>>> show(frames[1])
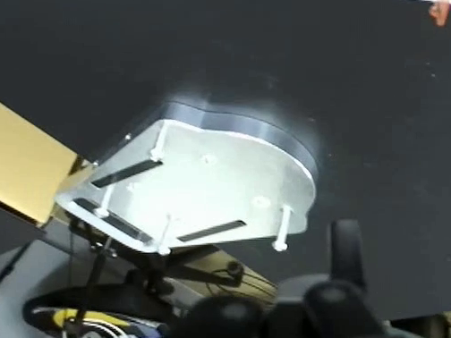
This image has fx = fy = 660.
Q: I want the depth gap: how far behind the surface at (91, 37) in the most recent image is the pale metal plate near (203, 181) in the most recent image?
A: 9.8 cm
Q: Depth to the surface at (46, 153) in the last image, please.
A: 141.3 cm
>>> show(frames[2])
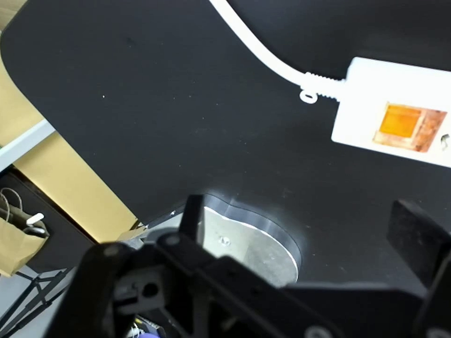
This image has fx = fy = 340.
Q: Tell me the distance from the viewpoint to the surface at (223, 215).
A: 38.0 cm
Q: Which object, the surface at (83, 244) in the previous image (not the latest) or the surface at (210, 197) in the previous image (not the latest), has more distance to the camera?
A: the surface at (83, 244) in the previous image (not the latest)
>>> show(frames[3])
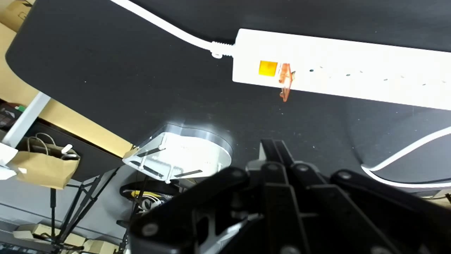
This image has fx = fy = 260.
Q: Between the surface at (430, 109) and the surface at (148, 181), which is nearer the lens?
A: the surface at (430, 109)
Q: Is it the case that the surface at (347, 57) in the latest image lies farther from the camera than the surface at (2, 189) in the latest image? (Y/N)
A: N
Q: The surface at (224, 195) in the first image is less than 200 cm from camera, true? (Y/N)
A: Y
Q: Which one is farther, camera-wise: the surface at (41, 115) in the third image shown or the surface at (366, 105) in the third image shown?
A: the surface at (41, 115) in the third image shown
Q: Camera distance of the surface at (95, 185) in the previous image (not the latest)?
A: 118.1 cm
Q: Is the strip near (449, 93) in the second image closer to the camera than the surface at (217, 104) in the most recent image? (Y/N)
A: Y
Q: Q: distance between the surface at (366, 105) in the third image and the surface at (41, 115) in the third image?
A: 121.1 cm
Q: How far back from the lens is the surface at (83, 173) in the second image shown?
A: 116.1 cm
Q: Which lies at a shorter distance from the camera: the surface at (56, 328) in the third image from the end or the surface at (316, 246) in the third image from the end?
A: the surface at (316, 246) in the third image from the end
